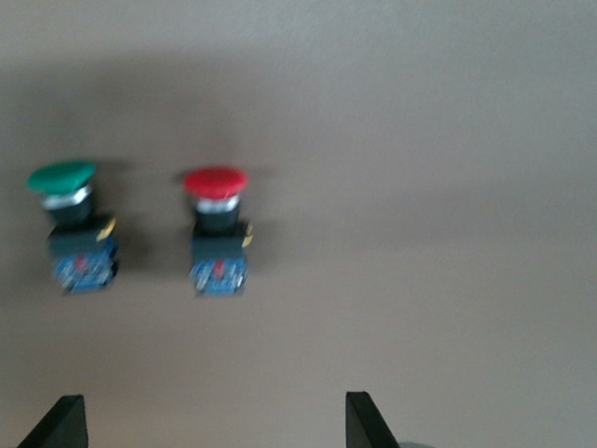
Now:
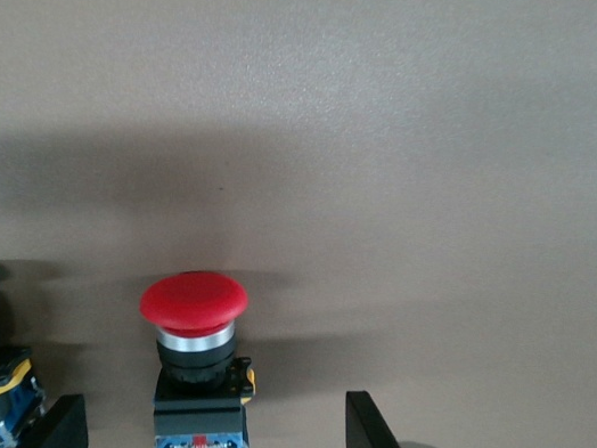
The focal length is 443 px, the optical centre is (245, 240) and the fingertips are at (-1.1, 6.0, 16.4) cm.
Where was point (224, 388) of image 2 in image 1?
[233, 233]
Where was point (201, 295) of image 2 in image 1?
[218, 177]
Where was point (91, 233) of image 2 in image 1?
[150, 140]
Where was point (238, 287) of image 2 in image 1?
[241, 174]
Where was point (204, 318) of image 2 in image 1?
[220, 190]
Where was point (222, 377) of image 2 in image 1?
[232, 229]
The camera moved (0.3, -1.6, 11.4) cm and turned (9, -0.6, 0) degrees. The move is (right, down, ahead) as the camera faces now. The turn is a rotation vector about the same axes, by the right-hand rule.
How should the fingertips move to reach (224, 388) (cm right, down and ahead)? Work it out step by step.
Same point in image 1: (233, 233)
Lens distortion: small
With the camera's turn undone = (233, 233) rotated by (-9, 0.6, 0) degrees = (238, 303)
Disparity in y = 303 - 388 = -85 px
Pixels from centre = 303 - 240 = 63 px
Depth = (focal length * move down - pixels from centre * move ahead) / disparity = (443 * (-1.6) - 63 * 11.4) / (-85) = (-708.8 - 718.2) / (-85) = -1427 / (-85) = 16.8 cm
Right of the camera = (x - centre x) * depth / focal length = (224 - 245) * 16.8 / 443 = -0.8 cm
Down from the camera = (y - centre y) * depth / focal length = (388 - 240) * 16.8 / 443 = 5.6 cm
Offset = (right, down, depth) - fingertips = (-0.8, 5.6, 16.8) - (-1.1, 6.0, 16.4) = (0.3, -0.4, 0.4) cm
Between the fingers? yes
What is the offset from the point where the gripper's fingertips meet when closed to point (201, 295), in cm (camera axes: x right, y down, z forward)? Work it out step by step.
Same point in image 1: (218, 177)
Lens distortion: small
With the camera's turn undone = (218, 177) rotated by (-9, 0.6, 0) degrees = (223, 247)
Disparity in y = 247 - 295 = -48 px
Pixels from centre = 247 - 240 = 7 px
Depth = (focal length * move down - pixels from centre * move ahead) / disparity = (443 * (-1.6) - 7 * 11.4) / (-48) = (-708.8 - 79.8) / (-48) = -788.6 / (-48) = 16.4 cm
Right of the camera = (x - centre x) * depth / focal length = (201 - 245) * 16.4 / 443 = -1.6 cm
Down from the camera = (y - centre y) * depth / focal length = (295 - 240) * 16.4 / 443 = 2.0 cm
Offset = (right, down, depth) - fingertips = (-1.6, 2.0, 16.4) - (-1.1, 6.0, 16.4) = (-0.5, -4.0, 0.0) cm
Between the fingers? no
